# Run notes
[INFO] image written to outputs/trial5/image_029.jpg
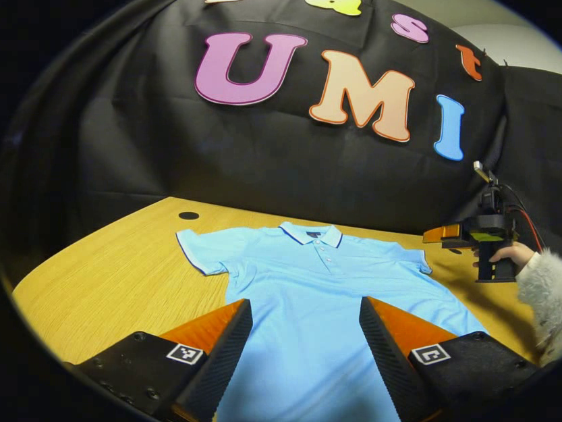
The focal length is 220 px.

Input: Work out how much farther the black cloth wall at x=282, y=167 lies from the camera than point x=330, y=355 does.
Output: The black cloth wall at x=282, y=167 sits 41.7 centimeters further back.
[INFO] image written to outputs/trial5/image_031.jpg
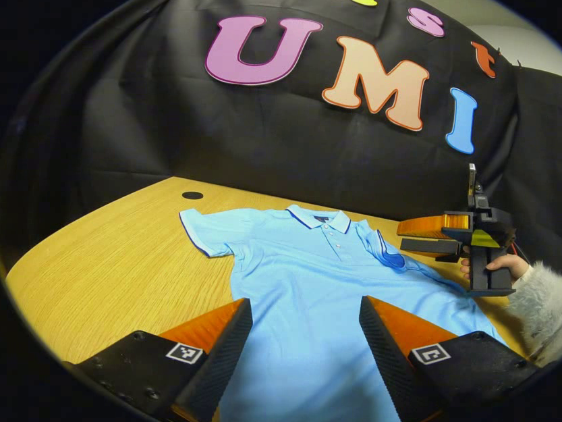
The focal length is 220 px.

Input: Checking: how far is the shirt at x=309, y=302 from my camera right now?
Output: I'd estimate 23.6 centimeters.
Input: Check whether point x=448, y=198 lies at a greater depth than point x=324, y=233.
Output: yep
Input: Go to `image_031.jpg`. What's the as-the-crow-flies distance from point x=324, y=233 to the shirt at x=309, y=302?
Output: roughly 22.8 centimeters
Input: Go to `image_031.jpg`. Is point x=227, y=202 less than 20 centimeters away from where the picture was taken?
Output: nope
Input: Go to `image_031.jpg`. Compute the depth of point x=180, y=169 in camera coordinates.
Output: Roughly 60.2 centimeters from the viewpoint.
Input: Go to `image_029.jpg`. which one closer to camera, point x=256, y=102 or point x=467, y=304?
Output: That would be point x=467, y=304.
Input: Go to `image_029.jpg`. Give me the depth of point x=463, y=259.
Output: 45.4 centimeters from the camera.
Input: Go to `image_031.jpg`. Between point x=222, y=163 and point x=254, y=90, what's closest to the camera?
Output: I'd say point x=254, y=90.
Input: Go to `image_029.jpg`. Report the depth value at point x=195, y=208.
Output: About 57.1 centimeters.
